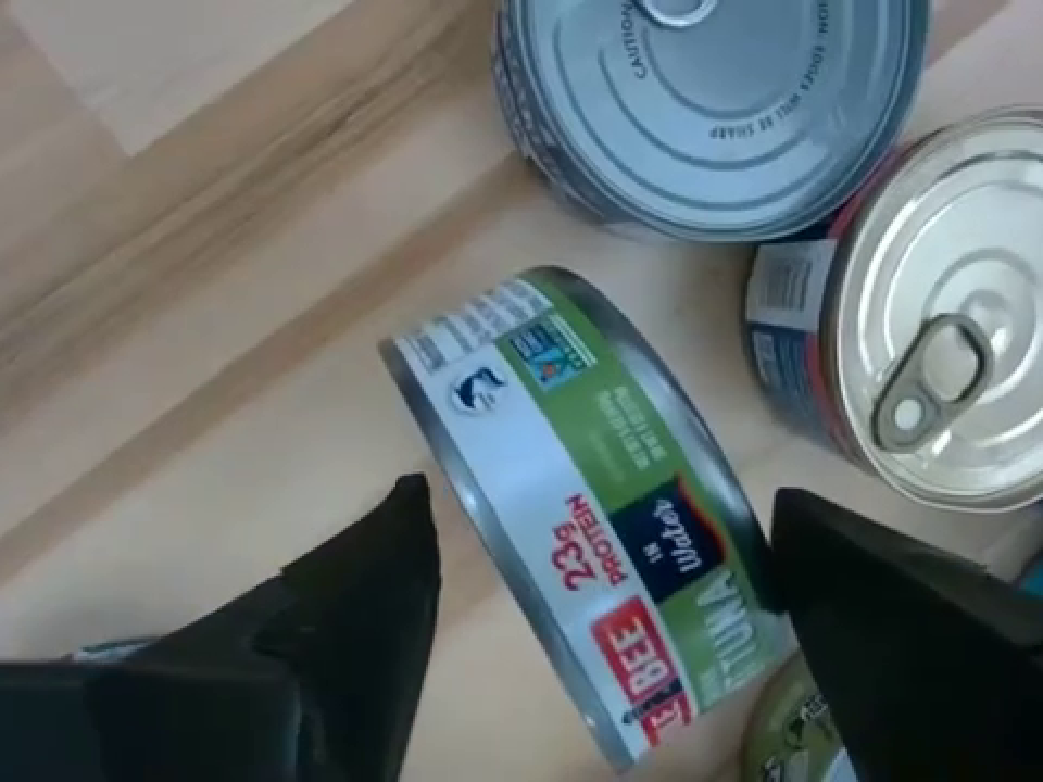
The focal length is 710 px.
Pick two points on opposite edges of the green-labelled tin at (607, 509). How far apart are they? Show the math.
Real span ≈ 6.8 cm
Edge pixels: (482, 294), (720, 703)
Span in the image = sqrt((720 - 482)^2 + (703 - 294)^2) = 473 px
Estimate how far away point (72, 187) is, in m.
0.137
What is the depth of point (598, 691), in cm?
9.1
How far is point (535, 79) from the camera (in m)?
0.126
